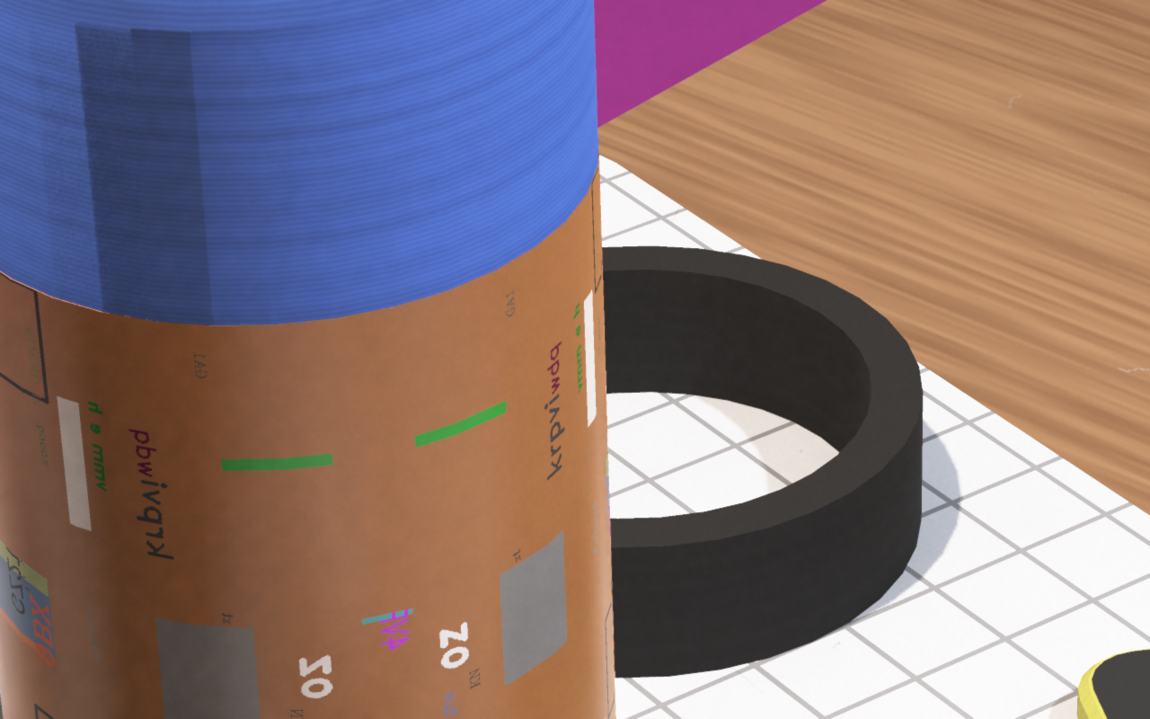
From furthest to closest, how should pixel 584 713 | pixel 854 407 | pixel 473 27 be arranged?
pixel 854 407 → pixel 584 713 → pixel 473 27

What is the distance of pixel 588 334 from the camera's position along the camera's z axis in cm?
51.6

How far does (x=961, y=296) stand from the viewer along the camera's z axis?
0.783 m

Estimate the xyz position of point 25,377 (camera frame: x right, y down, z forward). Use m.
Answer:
(-0.062, 0.002, 0.500)

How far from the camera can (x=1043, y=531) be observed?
71.7cm

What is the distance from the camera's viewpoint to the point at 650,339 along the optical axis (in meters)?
0.752

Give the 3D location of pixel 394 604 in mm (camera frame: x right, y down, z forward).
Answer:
(-20, 28, 506)

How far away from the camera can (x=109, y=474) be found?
49.9 cm

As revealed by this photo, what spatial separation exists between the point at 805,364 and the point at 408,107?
0.888ft

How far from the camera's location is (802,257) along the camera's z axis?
31.36 inches

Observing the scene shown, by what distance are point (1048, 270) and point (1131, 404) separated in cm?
4.7

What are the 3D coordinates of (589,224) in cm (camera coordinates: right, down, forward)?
(0.2, -1.5, 51.0)

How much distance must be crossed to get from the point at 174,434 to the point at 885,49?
1.288 feet

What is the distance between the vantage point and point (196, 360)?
48.7 cm

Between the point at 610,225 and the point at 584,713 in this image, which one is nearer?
the point at 584,713

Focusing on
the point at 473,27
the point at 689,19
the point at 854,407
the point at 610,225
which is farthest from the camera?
the point at 689,19

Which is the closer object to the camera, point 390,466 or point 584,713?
point 390,466

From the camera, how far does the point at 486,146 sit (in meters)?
0.485

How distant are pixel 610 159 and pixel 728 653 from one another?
16.7cm

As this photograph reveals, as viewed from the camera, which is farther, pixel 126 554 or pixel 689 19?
pixel 689 19

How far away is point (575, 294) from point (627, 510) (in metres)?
0.219

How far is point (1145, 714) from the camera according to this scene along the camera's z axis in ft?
2.163
